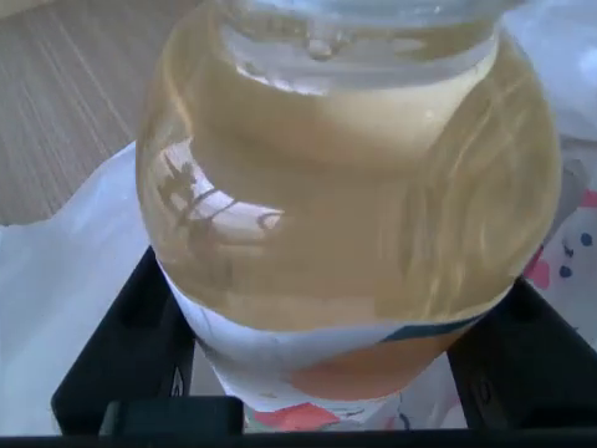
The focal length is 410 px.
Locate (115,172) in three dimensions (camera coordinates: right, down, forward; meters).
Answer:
(-0.121, -0.034, 0.261)

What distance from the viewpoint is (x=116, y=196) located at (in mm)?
250

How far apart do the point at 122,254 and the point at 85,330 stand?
1.80 inches

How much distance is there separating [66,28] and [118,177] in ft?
0.625

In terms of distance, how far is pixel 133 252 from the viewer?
8.98 inches

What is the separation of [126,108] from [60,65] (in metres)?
0.082

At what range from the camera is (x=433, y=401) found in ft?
0.563

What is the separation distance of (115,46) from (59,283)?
221 mm

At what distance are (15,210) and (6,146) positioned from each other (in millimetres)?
60

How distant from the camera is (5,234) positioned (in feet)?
0.752

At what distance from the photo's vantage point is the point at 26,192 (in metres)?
0.247

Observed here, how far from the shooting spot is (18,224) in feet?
0.767

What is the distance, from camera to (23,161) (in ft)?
0.857

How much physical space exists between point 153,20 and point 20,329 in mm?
288

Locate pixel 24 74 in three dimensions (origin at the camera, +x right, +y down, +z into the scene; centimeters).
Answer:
(-21.9, -12.0, 30.9)

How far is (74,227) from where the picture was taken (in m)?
0.236

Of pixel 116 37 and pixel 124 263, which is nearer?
pixel 124 263

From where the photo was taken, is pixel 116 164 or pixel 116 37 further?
pixel 116 37

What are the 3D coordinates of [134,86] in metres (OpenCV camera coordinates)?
(-0.128, -0.108, 0.310)

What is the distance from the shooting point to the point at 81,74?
0.314 m

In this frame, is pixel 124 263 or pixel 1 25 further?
pixel 1 25
